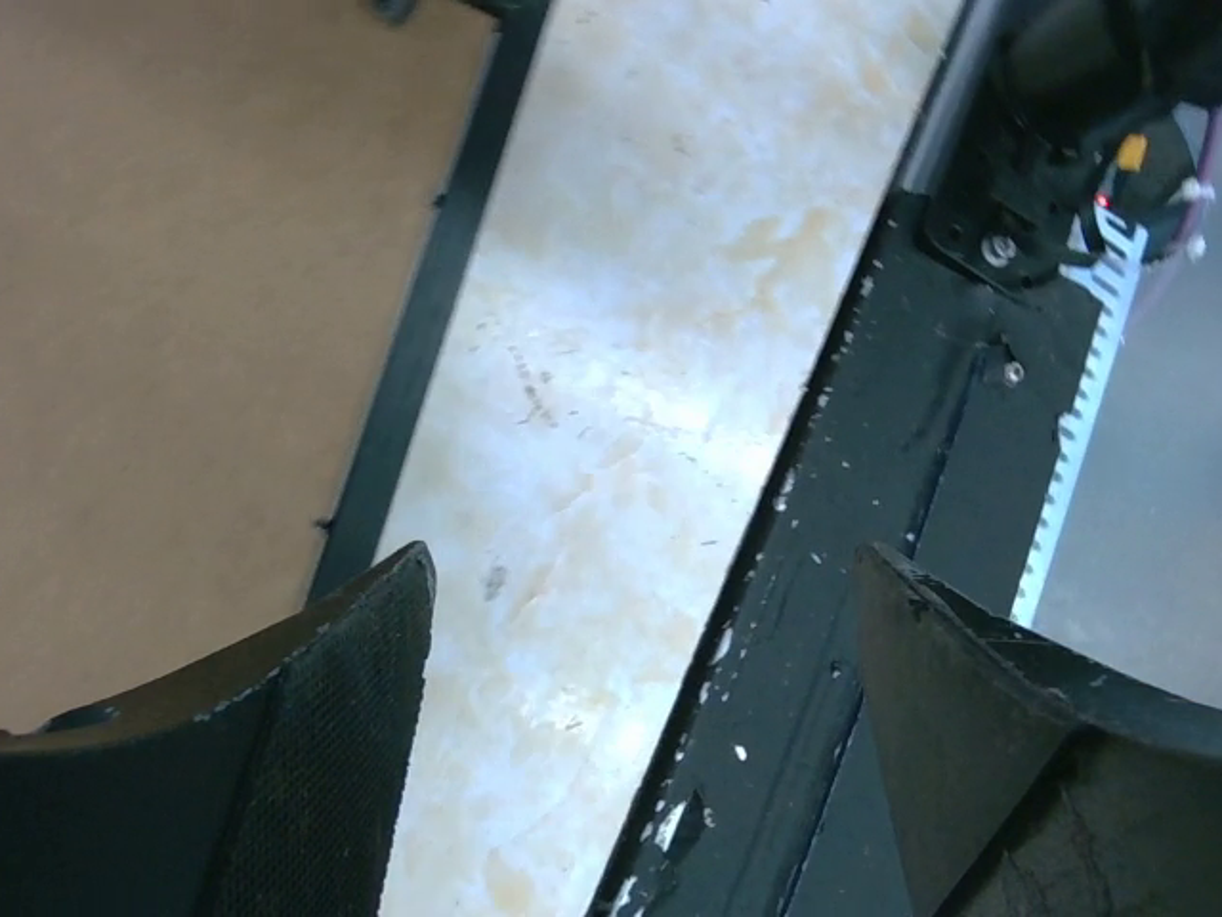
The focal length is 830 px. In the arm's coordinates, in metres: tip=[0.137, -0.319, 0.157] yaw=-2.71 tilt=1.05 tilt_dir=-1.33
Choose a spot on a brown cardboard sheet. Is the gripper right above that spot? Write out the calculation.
Brown cardboard sheet: pixel (134, 176)
Spot straight below the gripper: (513, 575)
Error right in the picture ≈ -0.124 m
Error up in the picture ≈ 0.121 m
Picture right, in the arm's axes = (cos(yaw), sin(yaw)) = (cos(-2.71), sin(-2.71)) = (-0.908, -0.418)
Picture up, in the arm's axes = (-sin(yaw), cos(yaw)) = (0.418, -0.908)
Move = error right × picture right + error up × picture up = -0.124 × (-0.908, -0.418) + 0.121 × (0.418, -0.908) = (0.163, -0.058) m
New position = tip + move = (0.137, -0.319) + (0.163, -0.058) = (0.300, -0.377) m
Length of the move = √(0.163² + (-0.058)²) = 0.173 m
Lined up (within 0.02 m)? 0.173 ≥ 0.02, so no
